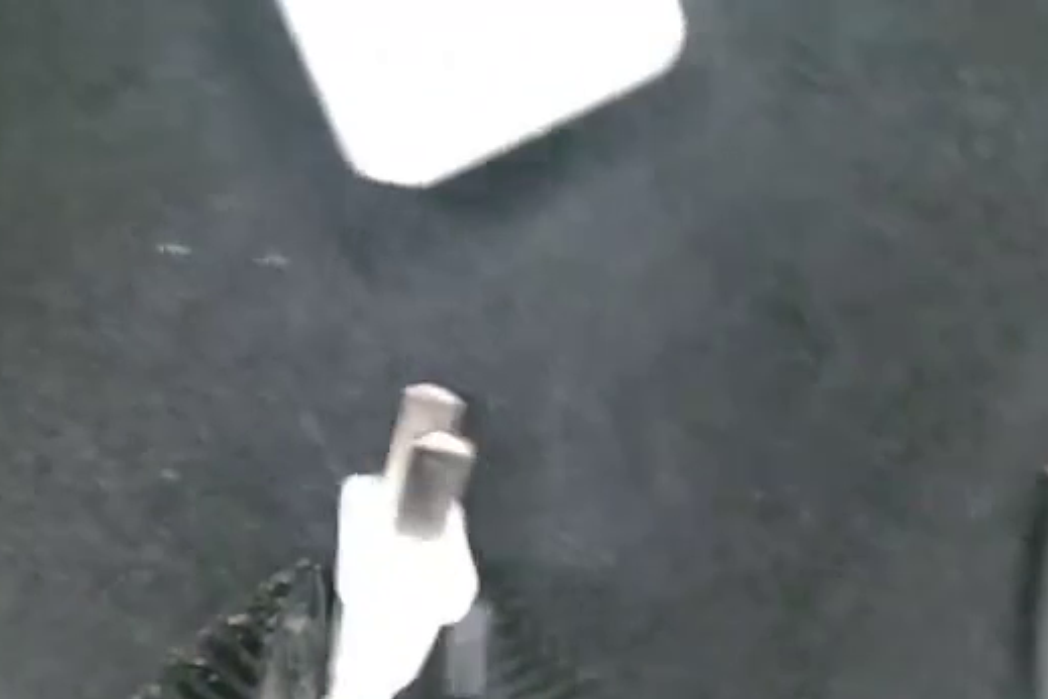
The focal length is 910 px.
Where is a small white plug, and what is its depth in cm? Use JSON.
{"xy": [406, 566], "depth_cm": 11.1}
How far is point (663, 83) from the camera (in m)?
0.103
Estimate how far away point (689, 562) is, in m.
0.125
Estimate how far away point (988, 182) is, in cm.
11.1
